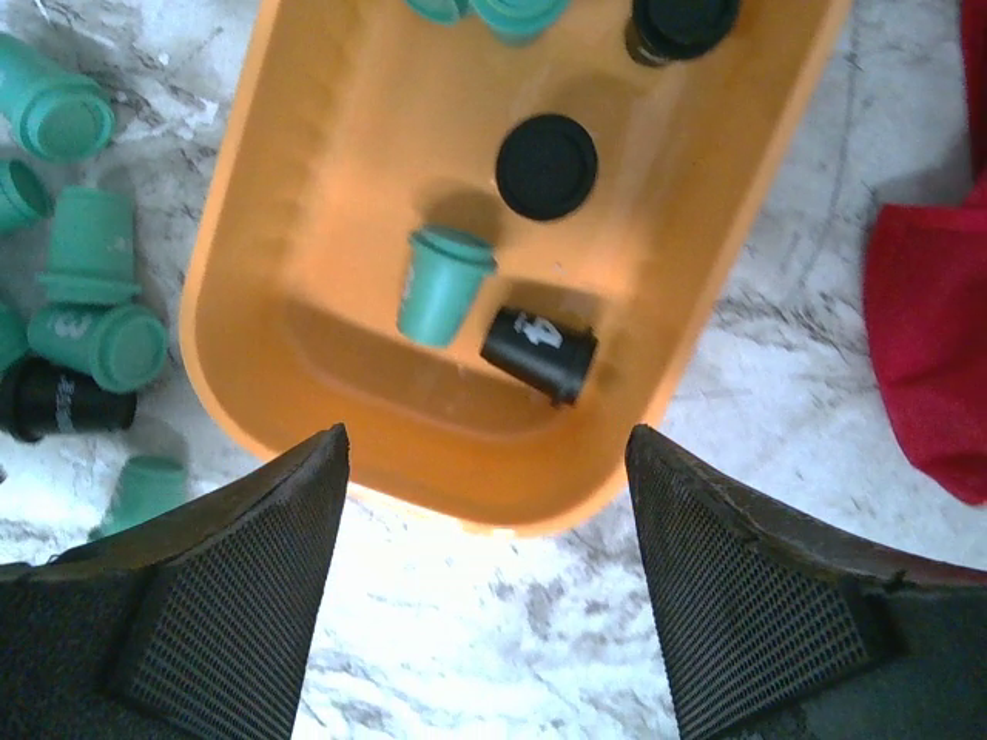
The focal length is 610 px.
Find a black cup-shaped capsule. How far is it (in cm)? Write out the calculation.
Location: (549, 355)
Endpoints: (487, 337), (586, 372)
Size in the image = sqrt((586 - 487)^2 + (372 - 337)^2) = 105 px
Actual size: about 4.1 cm
Distance from the camera = focal length * actual size / size in the image = 610 * 4.1 / 105 = 23.8 cm
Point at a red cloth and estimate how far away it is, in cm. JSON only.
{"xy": [927, 253], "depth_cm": 24.1}
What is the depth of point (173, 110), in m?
0.25
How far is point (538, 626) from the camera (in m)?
0.30
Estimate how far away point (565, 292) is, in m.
0.26
